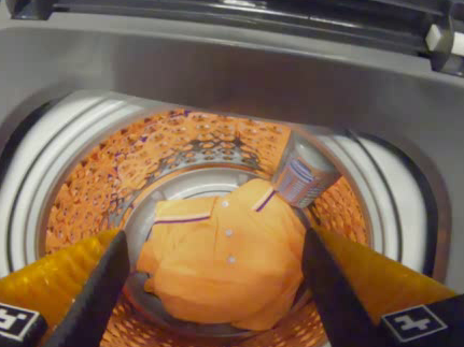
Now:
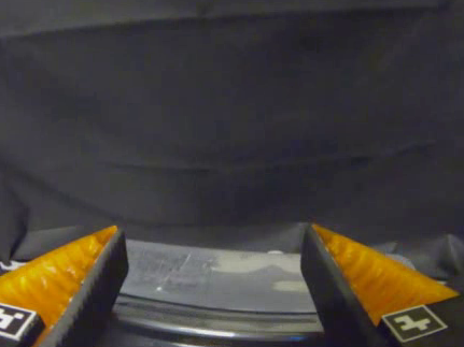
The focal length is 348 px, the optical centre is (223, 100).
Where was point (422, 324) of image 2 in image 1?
on the gripper
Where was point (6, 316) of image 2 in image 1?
on the gripper
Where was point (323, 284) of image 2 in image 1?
on the gripper
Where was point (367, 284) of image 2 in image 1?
on the gripper
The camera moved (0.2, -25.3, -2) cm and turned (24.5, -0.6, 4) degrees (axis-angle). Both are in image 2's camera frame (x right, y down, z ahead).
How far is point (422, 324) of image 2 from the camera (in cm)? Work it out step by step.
Same point in image 1: it moves with the camera, so can't triangulate
Estimated depth ≈ 5.8 cm
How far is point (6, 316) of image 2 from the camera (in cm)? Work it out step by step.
Same point in image 1: it moves with the camera, so can't triangulate
Estimated depth ≈ 6.0 cm
